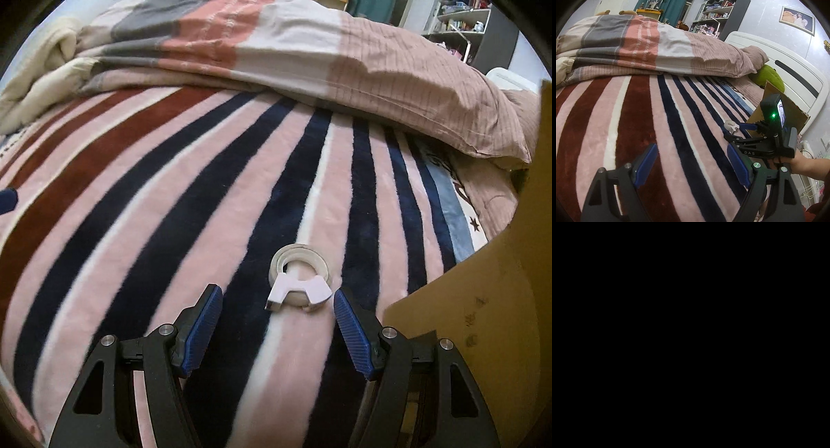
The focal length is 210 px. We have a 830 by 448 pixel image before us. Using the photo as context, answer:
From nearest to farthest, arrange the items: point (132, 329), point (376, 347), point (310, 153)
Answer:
point (376, 347), point (132, 329), point (310, 153)

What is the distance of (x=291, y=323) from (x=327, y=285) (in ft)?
0.104

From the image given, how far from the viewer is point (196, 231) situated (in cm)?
14.2

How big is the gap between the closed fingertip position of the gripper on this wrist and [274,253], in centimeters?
2.9

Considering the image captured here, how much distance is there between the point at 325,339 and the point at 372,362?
0.190 ft

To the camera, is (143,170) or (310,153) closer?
(143,170)

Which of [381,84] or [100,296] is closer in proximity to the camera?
[100,296]

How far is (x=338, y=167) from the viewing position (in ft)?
0.729

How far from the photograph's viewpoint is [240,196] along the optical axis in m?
0.168

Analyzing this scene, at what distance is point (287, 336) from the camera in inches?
4.54

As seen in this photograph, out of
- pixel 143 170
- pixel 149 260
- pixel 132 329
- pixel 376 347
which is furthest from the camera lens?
pixel 143 170

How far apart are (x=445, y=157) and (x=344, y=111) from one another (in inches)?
10.70

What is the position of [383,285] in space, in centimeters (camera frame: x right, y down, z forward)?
(8.4, 3.9, 14.6)

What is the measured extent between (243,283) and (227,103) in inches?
10.97

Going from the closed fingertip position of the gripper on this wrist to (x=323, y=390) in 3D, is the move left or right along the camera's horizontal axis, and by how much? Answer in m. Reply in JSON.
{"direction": "right", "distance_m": 0.027}

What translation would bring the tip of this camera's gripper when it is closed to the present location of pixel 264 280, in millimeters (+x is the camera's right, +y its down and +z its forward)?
(-8, -7, 4)

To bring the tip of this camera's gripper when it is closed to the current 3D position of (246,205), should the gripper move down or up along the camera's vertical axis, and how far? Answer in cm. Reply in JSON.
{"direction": "up", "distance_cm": 6.0}

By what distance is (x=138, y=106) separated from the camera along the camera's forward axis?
232mm

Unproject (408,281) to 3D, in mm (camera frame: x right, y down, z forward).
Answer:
(113, 39, 152)

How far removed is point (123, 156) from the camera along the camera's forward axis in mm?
167

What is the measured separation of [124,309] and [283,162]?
0.187 m

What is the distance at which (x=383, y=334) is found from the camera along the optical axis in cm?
7.2

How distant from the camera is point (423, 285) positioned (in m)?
0.154

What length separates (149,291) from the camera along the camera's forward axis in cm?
11.1

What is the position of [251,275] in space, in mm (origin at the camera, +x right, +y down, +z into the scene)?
(-15, 26, 134)

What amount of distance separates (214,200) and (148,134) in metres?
0.138

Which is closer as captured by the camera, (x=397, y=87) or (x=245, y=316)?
(x=245, y=316)
